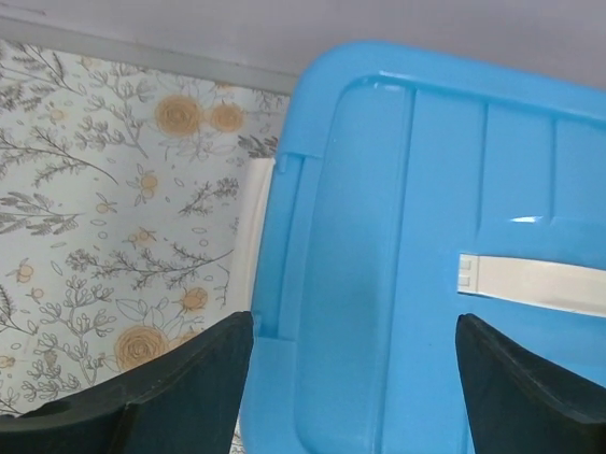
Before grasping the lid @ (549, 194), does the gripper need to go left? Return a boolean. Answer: False
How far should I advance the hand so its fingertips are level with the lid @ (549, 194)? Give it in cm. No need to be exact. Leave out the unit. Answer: 11
